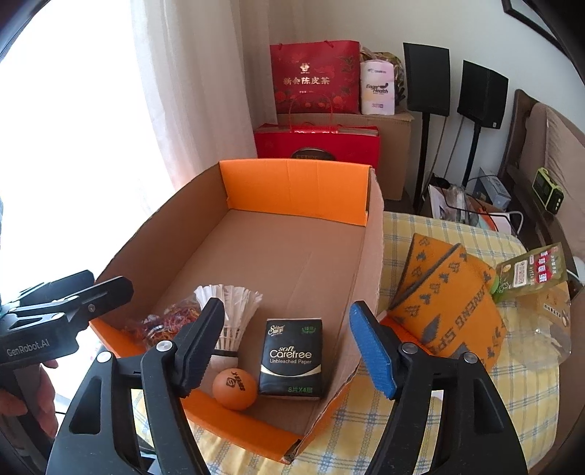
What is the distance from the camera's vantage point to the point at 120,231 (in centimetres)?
35.2

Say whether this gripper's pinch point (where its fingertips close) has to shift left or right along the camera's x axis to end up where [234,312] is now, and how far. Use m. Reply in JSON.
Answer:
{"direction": "left", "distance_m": 0.048}

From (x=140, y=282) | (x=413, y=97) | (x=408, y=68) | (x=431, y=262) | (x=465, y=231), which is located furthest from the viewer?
(x=413, y=97)

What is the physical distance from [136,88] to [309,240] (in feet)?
1.11

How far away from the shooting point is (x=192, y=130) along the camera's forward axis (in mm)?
356

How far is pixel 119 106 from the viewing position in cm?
21.2

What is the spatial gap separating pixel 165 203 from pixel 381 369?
297 millimetres

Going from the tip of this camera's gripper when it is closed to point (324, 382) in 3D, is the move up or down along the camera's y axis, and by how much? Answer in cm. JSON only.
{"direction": "down", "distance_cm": 8.7}

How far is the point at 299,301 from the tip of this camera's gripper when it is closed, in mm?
117

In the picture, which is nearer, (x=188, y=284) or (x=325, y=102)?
(x=188, y=284)

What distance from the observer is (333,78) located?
1.441 feet

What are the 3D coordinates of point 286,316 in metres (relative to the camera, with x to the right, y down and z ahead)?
(-0.001, 0.079, 0.231)

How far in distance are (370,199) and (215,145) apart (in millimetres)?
334

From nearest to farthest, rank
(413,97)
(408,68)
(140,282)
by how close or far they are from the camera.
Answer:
(140,282) → (408,68) → (413,97)

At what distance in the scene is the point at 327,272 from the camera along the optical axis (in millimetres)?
265

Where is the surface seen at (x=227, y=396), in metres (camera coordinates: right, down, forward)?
(-0.047, 0.121, 0.142)

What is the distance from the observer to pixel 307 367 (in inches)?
6.35

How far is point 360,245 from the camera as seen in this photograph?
0.29 metres

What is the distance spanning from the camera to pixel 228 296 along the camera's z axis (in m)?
0.19

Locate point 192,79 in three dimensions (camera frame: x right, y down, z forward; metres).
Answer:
(-0.171, -0.297, 0.302)

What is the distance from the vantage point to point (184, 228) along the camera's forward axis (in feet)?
0.99

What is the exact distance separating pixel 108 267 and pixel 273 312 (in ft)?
0.65

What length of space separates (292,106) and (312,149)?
0.482 feet

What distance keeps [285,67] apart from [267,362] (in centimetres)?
61.8

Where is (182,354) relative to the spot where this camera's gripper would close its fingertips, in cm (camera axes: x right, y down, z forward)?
(-3.7, 0.3, -6.4)

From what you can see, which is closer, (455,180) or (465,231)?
(465,231)

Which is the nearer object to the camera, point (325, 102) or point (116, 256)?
point (116, 256)
